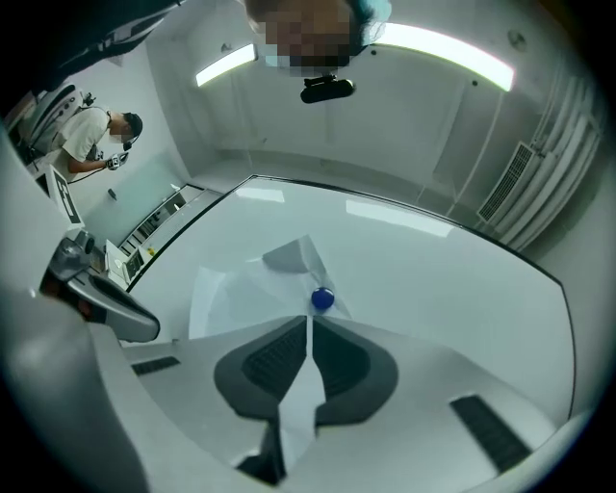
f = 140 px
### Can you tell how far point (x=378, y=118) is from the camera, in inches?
51.7 in

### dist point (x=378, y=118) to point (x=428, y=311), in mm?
2082 mm

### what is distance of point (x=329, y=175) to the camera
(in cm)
224.9 cm

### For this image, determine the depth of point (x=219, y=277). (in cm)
21.9 cm

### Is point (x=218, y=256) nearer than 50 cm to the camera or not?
Yes

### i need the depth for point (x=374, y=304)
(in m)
0.174 m

